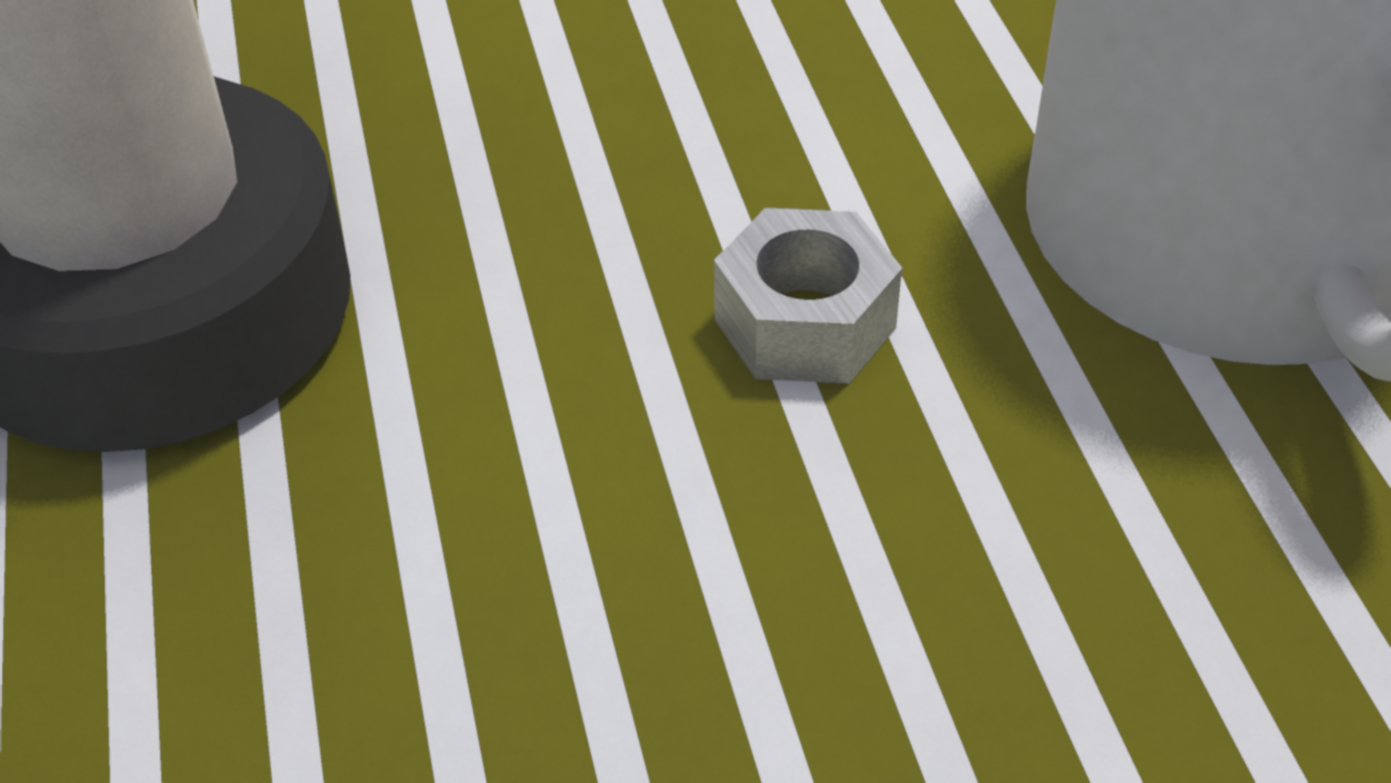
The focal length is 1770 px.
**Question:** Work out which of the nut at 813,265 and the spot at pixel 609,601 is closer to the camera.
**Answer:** The spot at pixel 609,601.

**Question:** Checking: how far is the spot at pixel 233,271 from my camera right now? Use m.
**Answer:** ~0.323 meters.

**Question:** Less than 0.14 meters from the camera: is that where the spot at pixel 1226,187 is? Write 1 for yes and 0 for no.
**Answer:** 0

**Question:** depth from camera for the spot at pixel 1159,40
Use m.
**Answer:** ~0.312 meters.

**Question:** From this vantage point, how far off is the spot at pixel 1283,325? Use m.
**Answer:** ~0.343 meters.

